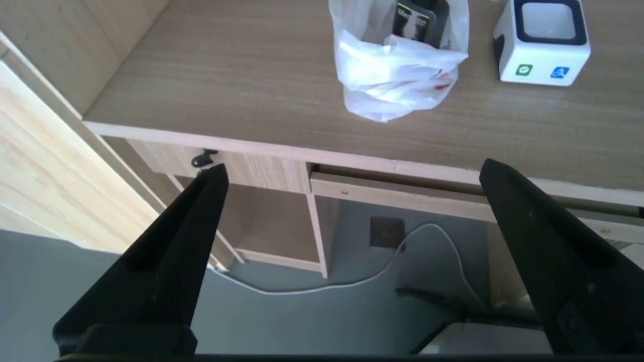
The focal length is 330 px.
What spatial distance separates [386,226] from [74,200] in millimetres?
778

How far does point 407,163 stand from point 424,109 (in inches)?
3.32

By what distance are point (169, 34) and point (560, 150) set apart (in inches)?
22.23

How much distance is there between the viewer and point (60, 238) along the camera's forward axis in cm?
104.7

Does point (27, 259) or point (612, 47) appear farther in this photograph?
point (27, 259)

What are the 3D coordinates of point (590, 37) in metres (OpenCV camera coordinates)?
(0.374, -0.209, 0.459)

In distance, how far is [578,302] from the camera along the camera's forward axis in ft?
0.264

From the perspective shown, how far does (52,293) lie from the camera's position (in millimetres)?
976

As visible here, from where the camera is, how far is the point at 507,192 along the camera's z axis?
0.111 m

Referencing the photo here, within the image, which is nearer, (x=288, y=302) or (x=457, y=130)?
(x=457, y=130)

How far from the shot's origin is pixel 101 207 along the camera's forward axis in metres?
0.628

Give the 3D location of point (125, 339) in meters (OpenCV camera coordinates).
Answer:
(-0.039, 0.030, 0.065)

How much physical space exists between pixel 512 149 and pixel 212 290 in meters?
0.846

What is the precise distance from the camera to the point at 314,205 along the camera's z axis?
0.566m

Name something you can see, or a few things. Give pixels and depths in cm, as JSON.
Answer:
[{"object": "scanner", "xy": [539, 38], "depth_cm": 38.2}, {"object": "bag", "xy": [400, 55], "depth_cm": 34.7}]

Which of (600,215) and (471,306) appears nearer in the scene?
(600,215)

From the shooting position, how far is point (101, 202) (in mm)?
609

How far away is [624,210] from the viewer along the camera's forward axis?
41.3 cm
